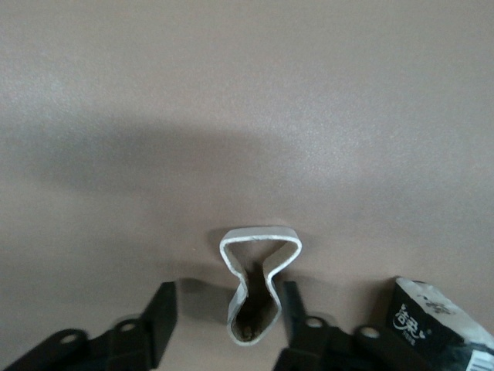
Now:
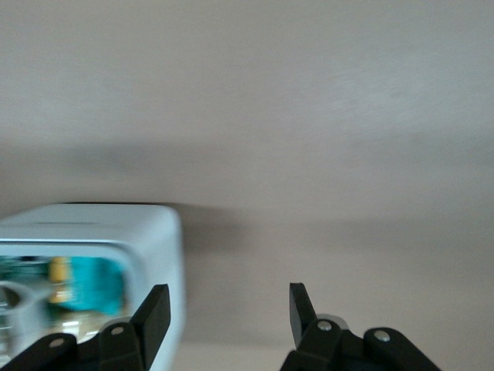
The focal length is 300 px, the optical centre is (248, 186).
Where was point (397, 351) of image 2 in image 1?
on the gripper
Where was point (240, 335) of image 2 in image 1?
out of view
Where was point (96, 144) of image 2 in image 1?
out of view
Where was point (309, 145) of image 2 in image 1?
out of view
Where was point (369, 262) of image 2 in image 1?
out of view
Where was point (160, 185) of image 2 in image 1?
out of view
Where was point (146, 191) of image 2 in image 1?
out of view
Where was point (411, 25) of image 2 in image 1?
[34, 12]
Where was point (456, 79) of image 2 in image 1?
[117, 132]
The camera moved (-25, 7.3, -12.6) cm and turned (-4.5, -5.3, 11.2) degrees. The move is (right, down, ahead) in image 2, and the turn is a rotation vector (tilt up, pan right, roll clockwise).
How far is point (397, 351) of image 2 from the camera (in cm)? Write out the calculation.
In image 1: it moves with the camera, so can't triangulate
Depth by eye ≈ 9.5 cm
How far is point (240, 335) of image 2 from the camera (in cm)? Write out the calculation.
In image 1: out of view, so can't triangulate
Depth by eye ≈ 33.0 cm
